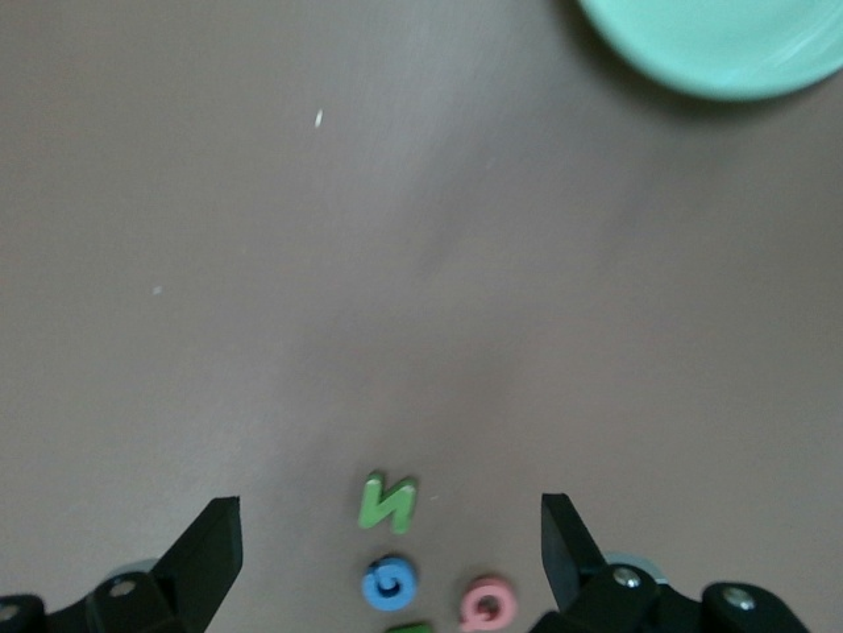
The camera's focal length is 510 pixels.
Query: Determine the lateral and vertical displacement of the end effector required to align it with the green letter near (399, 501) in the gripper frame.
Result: 0.1 in to the left and 2.7 in down
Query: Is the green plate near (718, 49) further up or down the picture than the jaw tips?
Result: up
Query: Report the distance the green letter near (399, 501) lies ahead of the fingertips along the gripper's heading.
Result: 5.6 in
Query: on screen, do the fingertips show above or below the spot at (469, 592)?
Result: above
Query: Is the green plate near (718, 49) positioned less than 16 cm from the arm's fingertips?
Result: no
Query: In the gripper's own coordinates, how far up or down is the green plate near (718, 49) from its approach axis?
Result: 7.5 in up
